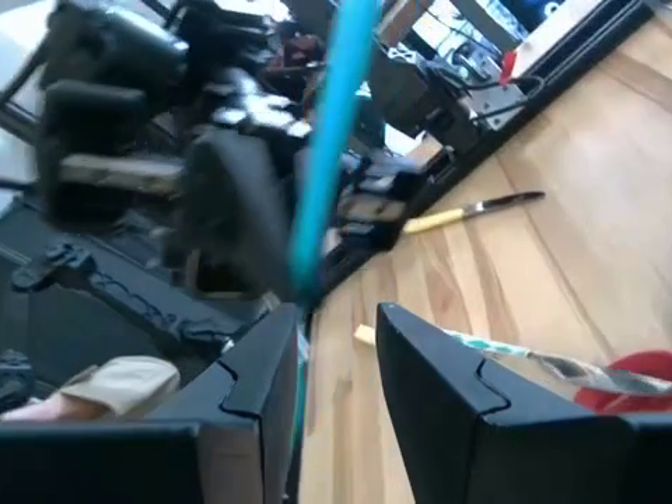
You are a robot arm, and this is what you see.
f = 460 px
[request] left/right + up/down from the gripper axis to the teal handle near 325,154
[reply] 2 mm to the left, then 31 mm up
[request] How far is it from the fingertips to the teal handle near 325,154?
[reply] approximately 68 mm
